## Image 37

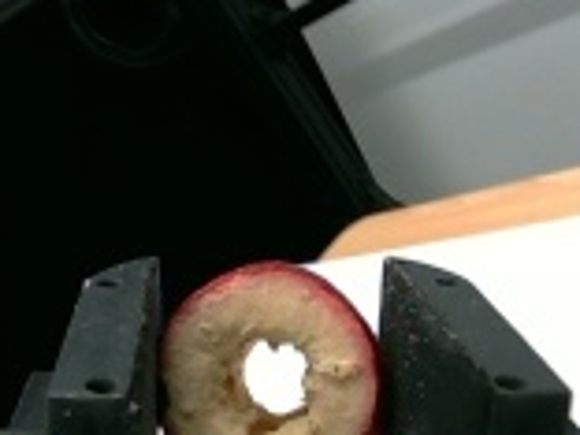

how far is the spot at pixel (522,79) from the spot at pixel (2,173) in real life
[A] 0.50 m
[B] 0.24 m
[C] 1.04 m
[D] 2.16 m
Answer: C
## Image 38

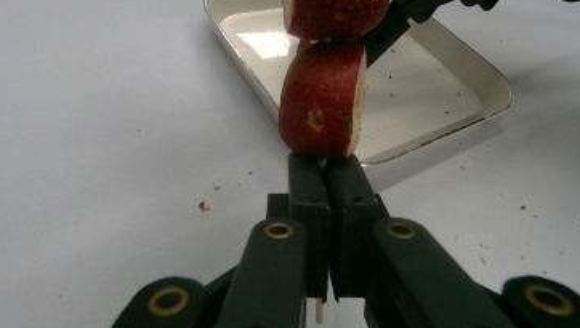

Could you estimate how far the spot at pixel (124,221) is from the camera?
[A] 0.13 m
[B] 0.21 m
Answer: A
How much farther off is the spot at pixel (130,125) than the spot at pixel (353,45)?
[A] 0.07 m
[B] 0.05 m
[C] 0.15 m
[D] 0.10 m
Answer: A
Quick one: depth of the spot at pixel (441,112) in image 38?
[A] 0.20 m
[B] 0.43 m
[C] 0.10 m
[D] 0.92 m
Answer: A
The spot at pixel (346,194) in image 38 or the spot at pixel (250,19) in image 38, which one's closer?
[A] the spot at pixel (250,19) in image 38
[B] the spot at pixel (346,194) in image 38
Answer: B
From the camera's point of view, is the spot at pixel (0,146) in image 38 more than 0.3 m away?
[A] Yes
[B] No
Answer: B
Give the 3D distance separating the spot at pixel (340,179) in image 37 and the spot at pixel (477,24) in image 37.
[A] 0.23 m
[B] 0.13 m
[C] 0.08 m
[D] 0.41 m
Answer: D
